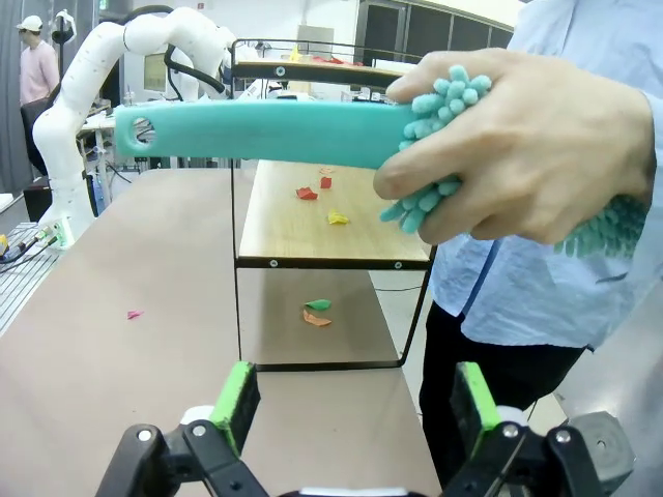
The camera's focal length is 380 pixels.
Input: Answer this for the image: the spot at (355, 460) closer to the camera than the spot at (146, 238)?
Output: yes
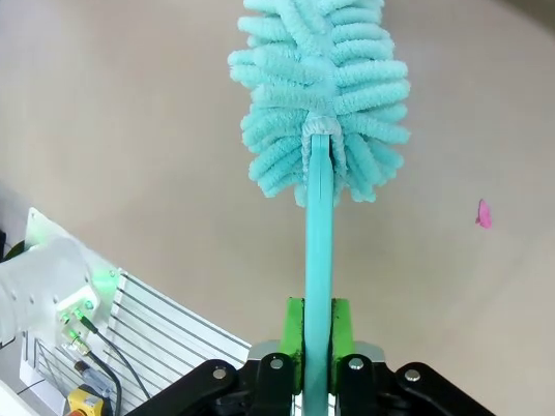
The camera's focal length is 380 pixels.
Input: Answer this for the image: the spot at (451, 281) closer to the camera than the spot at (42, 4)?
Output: yes
